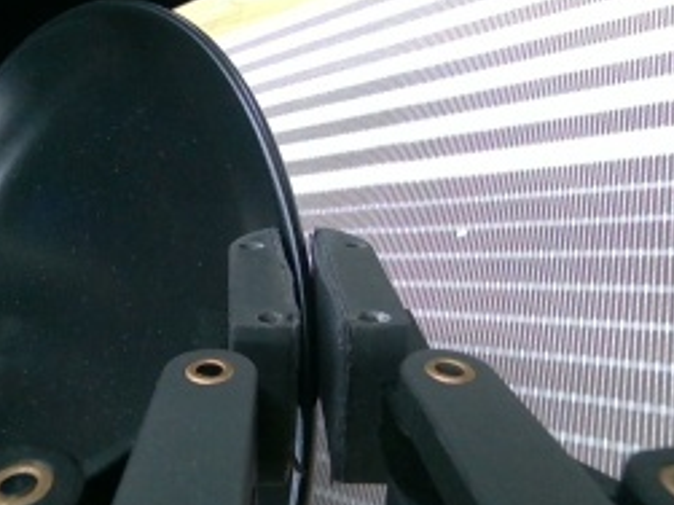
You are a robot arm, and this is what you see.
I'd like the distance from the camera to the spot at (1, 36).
108.2 centimetres.
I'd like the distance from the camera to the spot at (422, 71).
30.5 centimetres.
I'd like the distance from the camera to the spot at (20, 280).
20.8 centimetres.
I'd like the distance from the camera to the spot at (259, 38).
41.0 centimetres.
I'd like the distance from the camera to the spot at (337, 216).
29.5 centimetres.
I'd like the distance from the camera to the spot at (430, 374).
7.2 centimetres.
